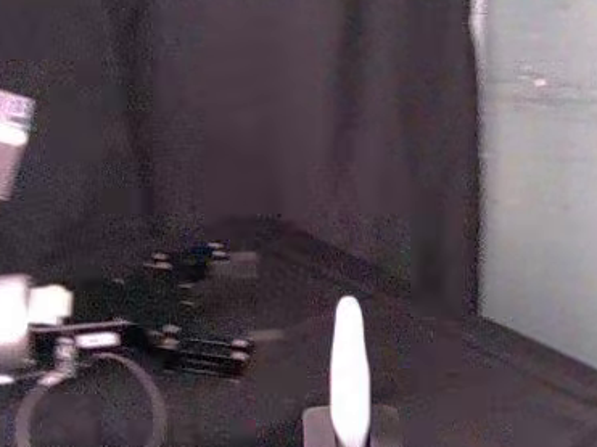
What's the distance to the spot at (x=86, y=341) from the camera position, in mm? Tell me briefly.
The camera is separated from the spot at (x=86, y=341) by 400 mm.
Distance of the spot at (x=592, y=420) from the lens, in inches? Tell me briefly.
The range from the camera to the spot at (x=592, y=420) is 17.8 in.
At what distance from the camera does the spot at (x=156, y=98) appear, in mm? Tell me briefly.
The depth of the spot at (x=156, y=98) is 851 mm.
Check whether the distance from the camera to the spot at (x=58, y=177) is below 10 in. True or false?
false
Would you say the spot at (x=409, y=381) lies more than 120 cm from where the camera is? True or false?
false
